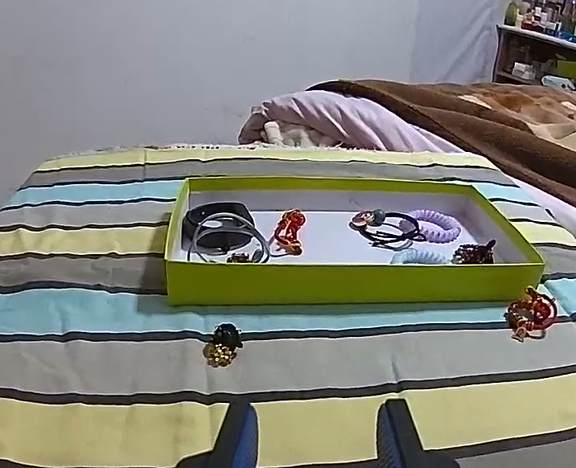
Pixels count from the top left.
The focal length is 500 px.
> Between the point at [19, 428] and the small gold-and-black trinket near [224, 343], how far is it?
5.2 in or so.
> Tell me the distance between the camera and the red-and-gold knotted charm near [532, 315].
Around 13.2 in.
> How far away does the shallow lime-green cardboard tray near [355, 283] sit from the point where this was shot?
Looks like 13.0 in.
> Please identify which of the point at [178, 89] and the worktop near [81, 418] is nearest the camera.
The worktop near [81, 418] is closer.
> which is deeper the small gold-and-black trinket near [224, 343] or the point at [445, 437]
The small gold-and-black trinket near [224, 343] is further away.
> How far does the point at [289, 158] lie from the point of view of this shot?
23.3 in or so.
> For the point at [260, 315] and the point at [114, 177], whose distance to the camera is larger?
Probably the point at [114, 177].
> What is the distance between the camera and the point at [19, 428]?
Looks like 8.7 in.
